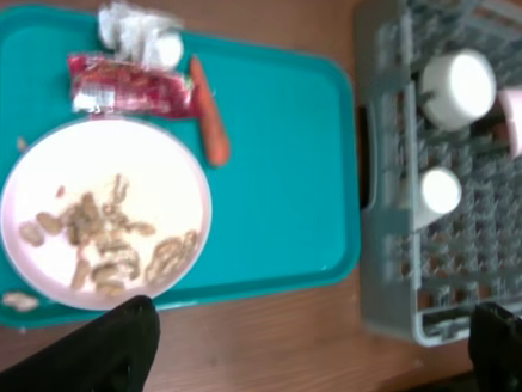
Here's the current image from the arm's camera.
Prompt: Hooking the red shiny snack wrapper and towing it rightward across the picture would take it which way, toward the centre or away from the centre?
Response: Toward the centre.

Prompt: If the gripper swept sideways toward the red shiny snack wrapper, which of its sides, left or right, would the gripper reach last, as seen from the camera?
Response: Left.

